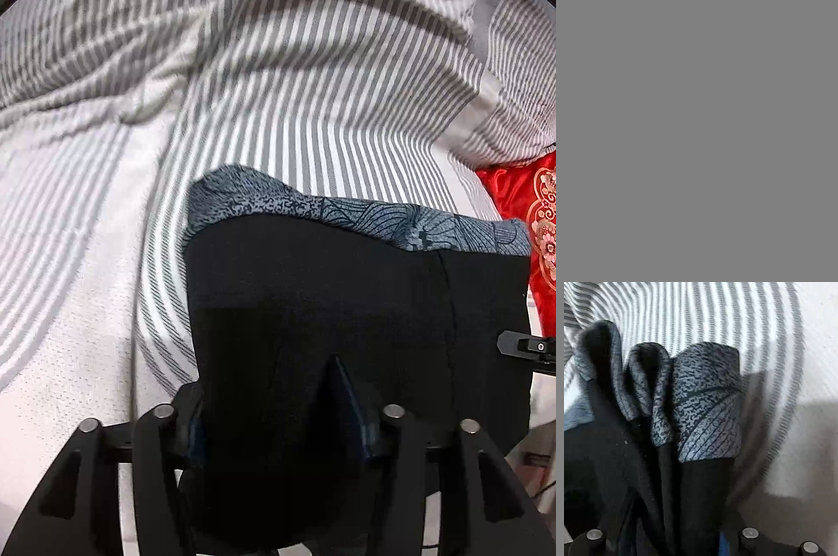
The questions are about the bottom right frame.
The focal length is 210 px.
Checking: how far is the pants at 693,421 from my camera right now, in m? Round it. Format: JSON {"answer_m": 0.09}
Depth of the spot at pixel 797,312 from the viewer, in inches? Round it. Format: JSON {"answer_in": 5}
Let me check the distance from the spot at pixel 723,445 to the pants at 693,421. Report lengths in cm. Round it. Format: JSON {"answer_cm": 2}
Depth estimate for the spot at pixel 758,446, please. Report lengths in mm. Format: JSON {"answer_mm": 153}
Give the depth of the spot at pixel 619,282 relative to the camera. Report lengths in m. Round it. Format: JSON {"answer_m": 0.26}
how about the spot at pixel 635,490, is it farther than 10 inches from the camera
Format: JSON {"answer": false}
